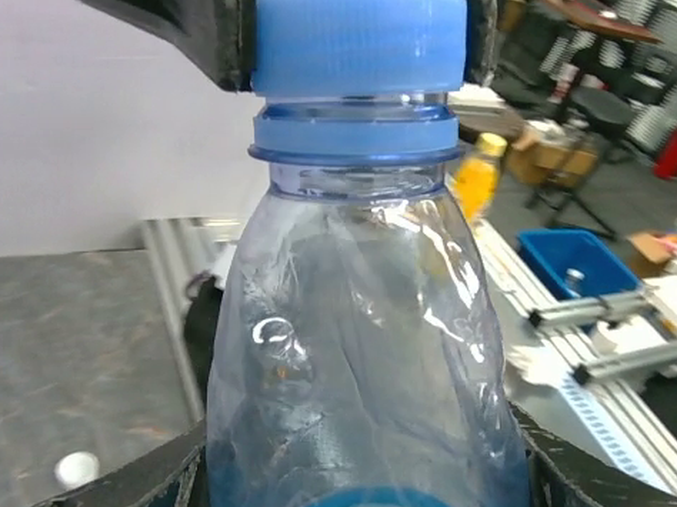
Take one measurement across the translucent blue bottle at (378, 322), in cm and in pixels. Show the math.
Real span ≈ 4.7 cm
Edges: (219, 322), (496, 322)
Span in the image = 496 - 219 = 277 px
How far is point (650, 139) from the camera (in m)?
3.839
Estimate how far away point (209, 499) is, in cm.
7.6
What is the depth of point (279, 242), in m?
0.090
